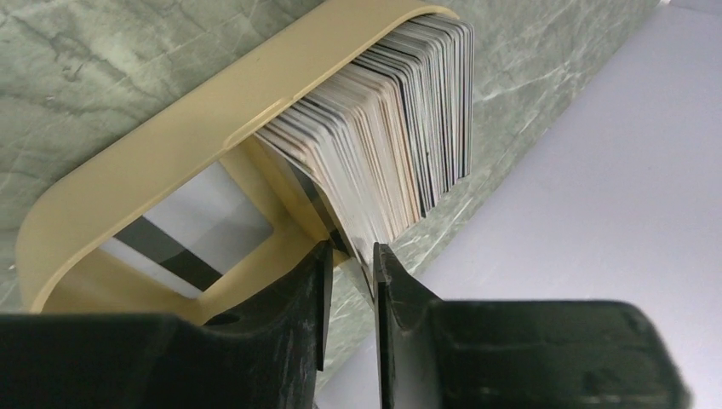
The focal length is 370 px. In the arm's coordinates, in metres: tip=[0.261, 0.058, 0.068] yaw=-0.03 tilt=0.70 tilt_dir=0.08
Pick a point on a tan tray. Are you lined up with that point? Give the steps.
Tan tray: pixel (76, 280)
Spot straight below the gripper: (289, 185)
Error right in the picture ≈ -0.087 m
Error up in the picture ≈ 0.009 m, ignoring height (the point only appears below the landing spot because of the viewpoint)
Picture right, in the arm's axes = (cos(yaw), sin(yaw)) = (cos(-0.03), sin(-0.03)) = (1.000, -0.030)
Picture up, in the arm's axes = (-sin(yaw), cos(yaw)) = (0.030, 1.000)
Move = error right · picture right + error up · picture up = -0.087 · (1.000, -0.030) + 0.009 · (0.030, 1.000) = (-0.087, 0.012) m
Goal = tip + move = (0.261, 0.058) + (-0.087, 0.012) = (0.174, 0.070) m
Distance to move = √((-0.087)² + 0.012²) = 0.088 m
Lined up (within 0.02 m)? 0.088 ≥ 0.02, so no
